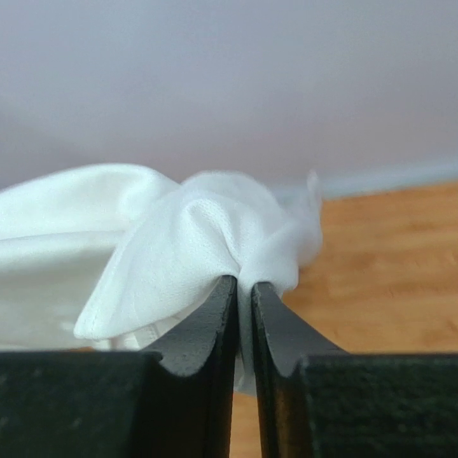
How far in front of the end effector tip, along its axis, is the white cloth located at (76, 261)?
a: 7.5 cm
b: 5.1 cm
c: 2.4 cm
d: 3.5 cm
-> b
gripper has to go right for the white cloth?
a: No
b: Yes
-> a
